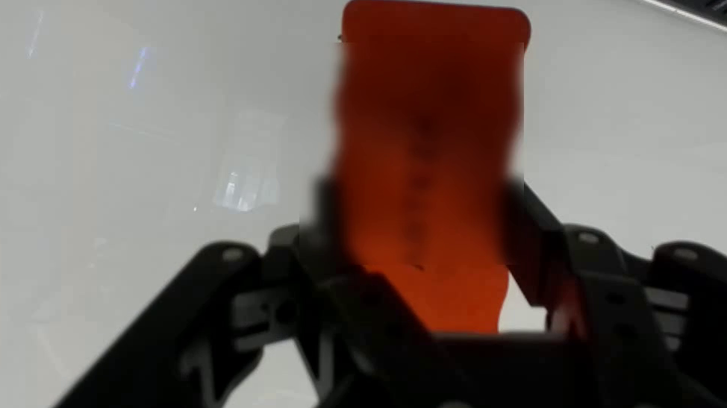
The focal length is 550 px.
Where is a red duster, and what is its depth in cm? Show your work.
Position in the image: (431, 126)
Edge pixels: (336, 159), (506, 172)
Apparent span = √((506 − 336)² + (172 − 159)²) = 170 px
Actual span ≈ 4.9 cm
Depth = focal length × actual span / apparent span = 550 × 4.9 / 170 = 15.9 cm
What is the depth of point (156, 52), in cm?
30.1
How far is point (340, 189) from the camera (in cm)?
15.4
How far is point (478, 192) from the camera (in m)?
0.158
